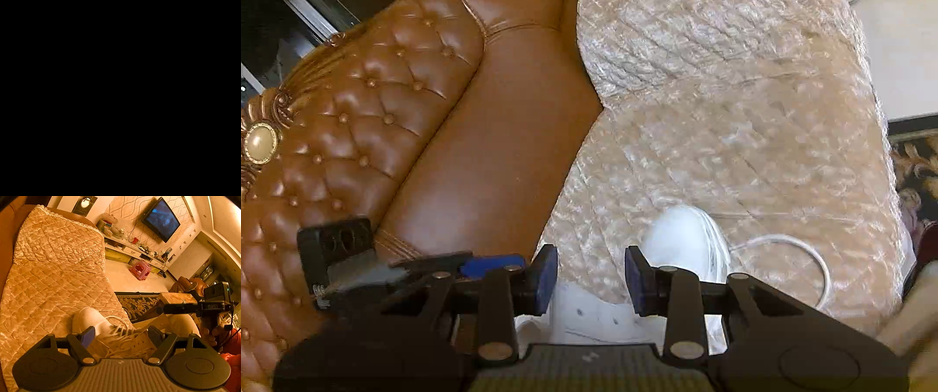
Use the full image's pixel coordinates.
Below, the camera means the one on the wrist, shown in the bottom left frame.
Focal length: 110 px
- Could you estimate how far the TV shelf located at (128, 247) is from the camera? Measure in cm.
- ~174.5 centimetres
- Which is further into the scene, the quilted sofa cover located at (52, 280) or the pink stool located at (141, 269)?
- the pink stool
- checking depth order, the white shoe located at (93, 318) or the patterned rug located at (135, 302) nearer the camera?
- the white shoe
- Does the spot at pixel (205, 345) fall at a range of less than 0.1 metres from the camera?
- yes
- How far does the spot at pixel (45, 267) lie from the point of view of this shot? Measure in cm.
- ~37.6 centimetres
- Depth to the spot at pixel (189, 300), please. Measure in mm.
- ~1154 millimetres
